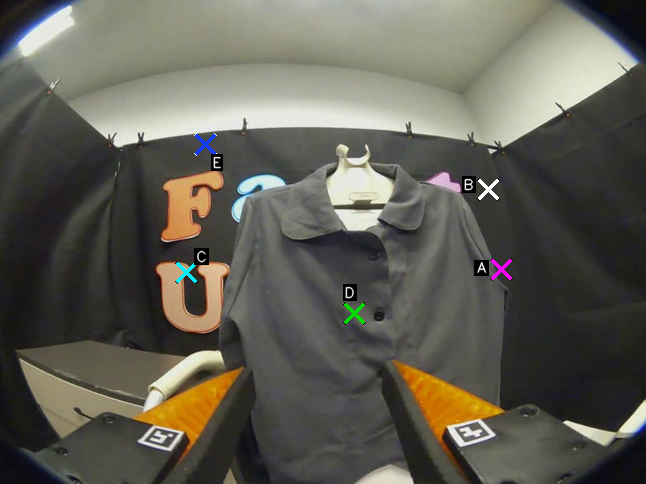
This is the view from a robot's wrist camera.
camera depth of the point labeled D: 365 millimetres
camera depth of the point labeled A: 1116 millimetres
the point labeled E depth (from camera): 1132 millimetres
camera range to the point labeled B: 1207 millimetres
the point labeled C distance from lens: 1006 millimetres
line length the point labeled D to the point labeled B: 1263 millimetres
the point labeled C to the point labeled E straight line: 698 millimetres
